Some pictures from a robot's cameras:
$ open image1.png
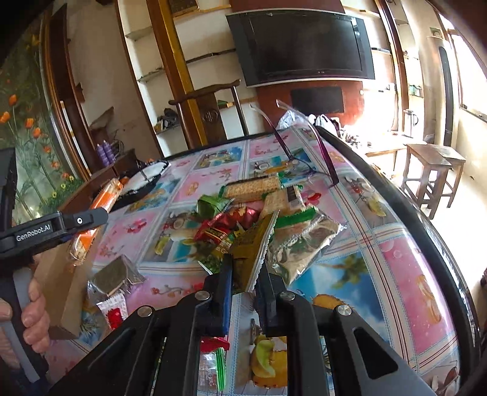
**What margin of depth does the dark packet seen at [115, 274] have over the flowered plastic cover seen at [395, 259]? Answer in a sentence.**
The dark packet seen at [115, 274] is farther by 2.4 in.

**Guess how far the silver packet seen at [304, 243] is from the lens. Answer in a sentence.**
The depth is 6.7 in.

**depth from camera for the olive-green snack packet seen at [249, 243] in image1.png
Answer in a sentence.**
The depth is 4.4 in.

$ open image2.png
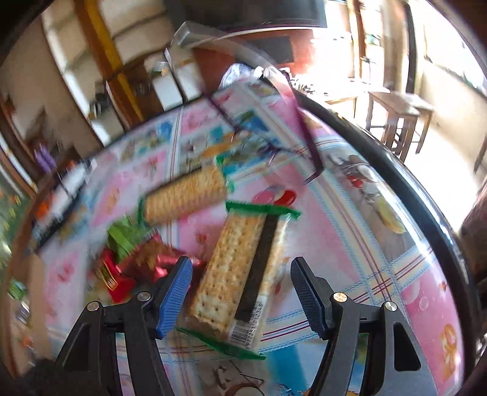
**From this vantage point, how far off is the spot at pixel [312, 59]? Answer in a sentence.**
I'd say 47.2 in.

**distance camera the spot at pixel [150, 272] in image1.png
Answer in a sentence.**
I'd estimate 8.6 in.

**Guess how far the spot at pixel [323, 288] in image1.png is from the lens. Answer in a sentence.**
That's 5.9 in.

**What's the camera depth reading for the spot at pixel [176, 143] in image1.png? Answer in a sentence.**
I'd estimate 60.0 in.

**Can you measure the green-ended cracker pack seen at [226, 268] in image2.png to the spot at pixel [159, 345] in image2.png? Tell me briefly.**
3.5 in or so.

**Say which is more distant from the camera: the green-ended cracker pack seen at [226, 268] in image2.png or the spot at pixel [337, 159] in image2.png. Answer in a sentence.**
I'd go with the spot at pixel [337, 159] in image2.png.

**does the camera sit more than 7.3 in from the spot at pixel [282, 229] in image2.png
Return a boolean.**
false

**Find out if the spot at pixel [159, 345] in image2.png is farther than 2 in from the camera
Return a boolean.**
true

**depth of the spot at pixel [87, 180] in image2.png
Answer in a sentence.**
That's 12.9 in.

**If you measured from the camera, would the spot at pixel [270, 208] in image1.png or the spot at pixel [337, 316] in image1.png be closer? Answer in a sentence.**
The nearer one is the spot at pixel [337, 316] in image1.png.

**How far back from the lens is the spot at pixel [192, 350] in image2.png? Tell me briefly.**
4.1 in, roughly.

